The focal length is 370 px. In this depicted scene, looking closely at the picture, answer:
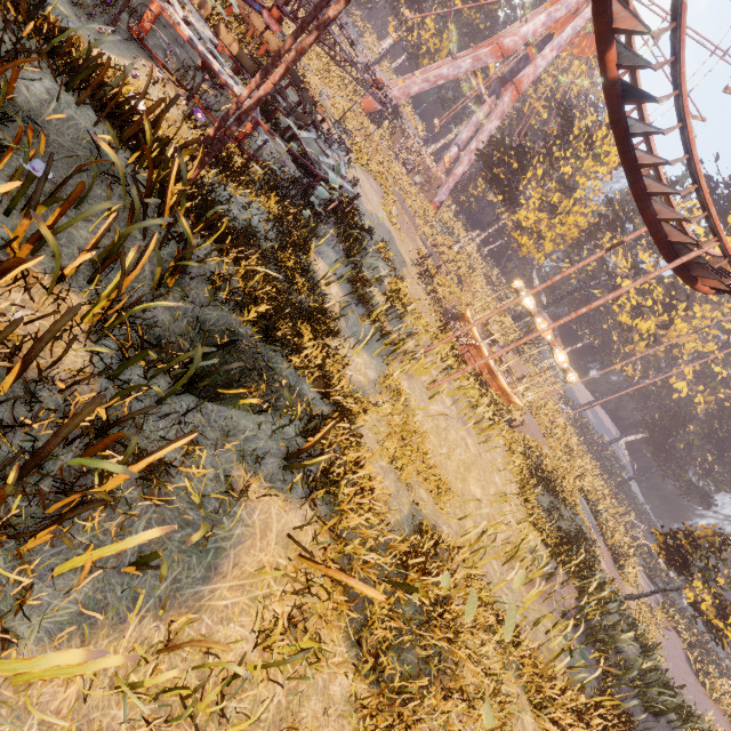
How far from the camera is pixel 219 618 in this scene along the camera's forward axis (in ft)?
11.5

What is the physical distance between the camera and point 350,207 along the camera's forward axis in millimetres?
16109

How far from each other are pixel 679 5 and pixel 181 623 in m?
12.2

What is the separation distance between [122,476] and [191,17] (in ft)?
44.2

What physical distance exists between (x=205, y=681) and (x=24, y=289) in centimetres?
377

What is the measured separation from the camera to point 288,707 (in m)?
3.58

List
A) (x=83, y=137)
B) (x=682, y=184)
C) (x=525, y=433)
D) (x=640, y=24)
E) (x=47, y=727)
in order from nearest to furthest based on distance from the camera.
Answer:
(x=47, y=727), (x=83, y=137), (x=640, y=24), (x=525, y=433), (x=682, y=184)

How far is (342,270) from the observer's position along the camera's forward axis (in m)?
13.3

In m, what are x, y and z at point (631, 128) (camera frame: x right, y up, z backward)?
(6.93, 6.18, -9.53)

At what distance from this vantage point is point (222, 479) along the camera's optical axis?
13.8 feet

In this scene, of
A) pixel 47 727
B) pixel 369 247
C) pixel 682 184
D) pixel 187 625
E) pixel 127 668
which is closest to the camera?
pixel 47 727

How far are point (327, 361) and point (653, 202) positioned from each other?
11042 millimetres

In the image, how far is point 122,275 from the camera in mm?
3383

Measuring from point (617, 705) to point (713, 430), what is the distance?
58.5 m

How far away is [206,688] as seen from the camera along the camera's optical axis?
3.16 meters

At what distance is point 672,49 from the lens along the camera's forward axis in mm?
7578

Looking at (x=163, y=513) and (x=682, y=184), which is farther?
(x=682, y=184)

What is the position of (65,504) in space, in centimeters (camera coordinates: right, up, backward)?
(-234, -108, -286)

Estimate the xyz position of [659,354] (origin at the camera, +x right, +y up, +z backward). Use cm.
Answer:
(4033, 149, -5012)

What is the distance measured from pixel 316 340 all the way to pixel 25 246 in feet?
21.4

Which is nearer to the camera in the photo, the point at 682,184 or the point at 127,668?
the point at 127,668

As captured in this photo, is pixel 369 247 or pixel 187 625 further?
pixel 369 247

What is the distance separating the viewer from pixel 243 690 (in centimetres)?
338
